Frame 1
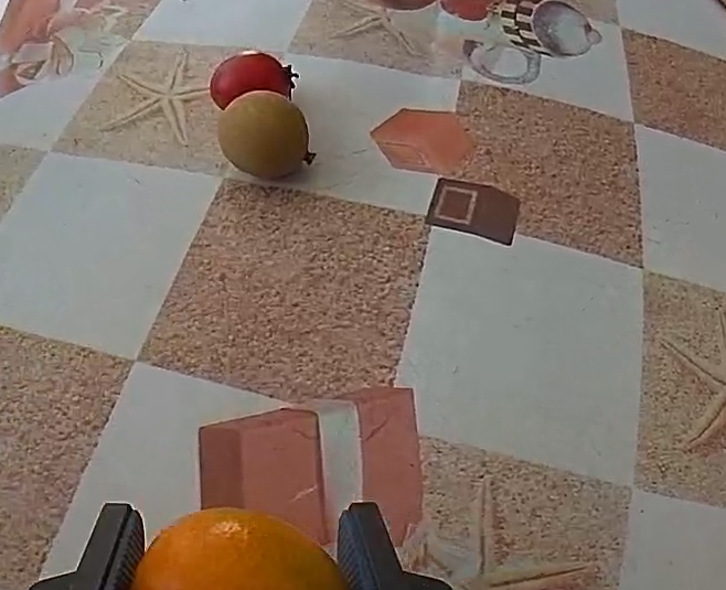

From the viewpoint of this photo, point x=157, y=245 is 184 mm away.
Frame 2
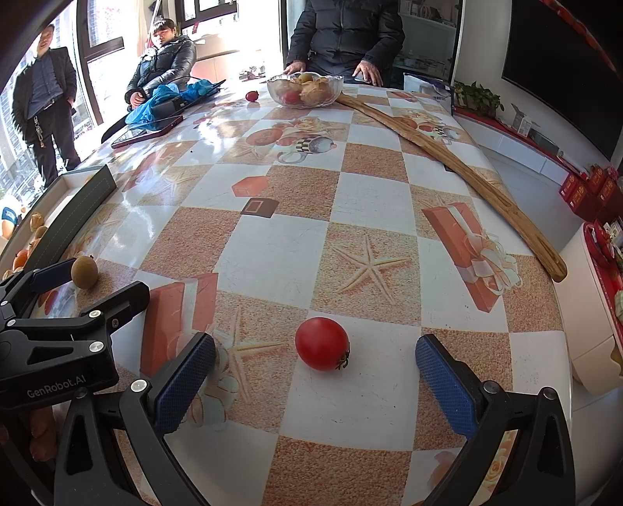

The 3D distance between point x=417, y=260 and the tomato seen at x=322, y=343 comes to 85 mm.
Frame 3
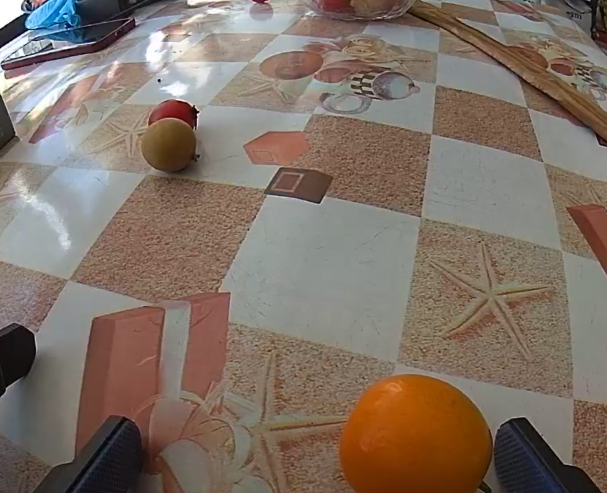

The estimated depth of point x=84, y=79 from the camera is 288 mm.
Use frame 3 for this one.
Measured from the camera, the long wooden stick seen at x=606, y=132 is 204 mm away.
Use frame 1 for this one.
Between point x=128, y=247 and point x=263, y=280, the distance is 41 mm.
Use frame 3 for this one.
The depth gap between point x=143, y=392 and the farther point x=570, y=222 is 45 mm.
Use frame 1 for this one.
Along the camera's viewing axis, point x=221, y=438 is 153 mm out.
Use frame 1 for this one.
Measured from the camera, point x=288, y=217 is 191 mm away.
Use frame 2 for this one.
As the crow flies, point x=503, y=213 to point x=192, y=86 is 596 mm.
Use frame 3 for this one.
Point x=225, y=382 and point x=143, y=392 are 26 mm apart.
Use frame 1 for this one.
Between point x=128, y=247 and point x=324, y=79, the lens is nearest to point x=128, y=247.
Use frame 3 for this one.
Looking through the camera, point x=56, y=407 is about 113 mm away.
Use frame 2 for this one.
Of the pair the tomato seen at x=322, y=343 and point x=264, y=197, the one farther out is point x=264, y=197.
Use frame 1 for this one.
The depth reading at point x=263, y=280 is 178 mm.
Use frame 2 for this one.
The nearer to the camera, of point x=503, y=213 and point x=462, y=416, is point x=462, y=416.
